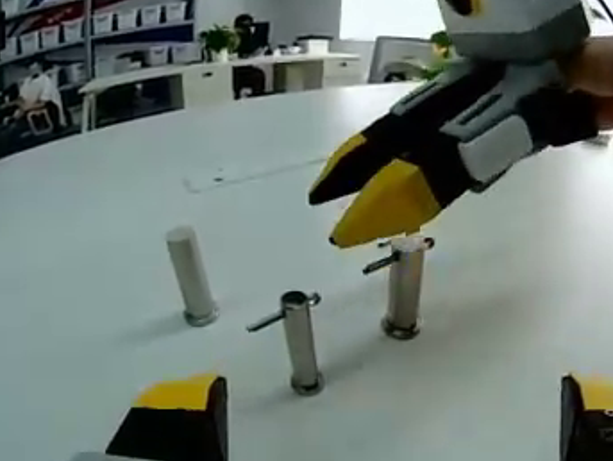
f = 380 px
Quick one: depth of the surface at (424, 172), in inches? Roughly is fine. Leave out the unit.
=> 6
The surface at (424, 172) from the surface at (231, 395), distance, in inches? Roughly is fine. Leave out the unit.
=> 6
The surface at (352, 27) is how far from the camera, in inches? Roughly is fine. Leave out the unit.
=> 149
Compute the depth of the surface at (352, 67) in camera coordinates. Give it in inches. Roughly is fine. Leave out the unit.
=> 128
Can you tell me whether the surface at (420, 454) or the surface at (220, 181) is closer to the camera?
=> surface at (420, 454)
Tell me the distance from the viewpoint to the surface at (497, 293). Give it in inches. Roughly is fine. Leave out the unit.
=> 10
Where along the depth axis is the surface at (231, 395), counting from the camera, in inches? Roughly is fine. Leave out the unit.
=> 8
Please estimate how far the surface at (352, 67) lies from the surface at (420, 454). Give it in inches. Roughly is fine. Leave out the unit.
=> 138
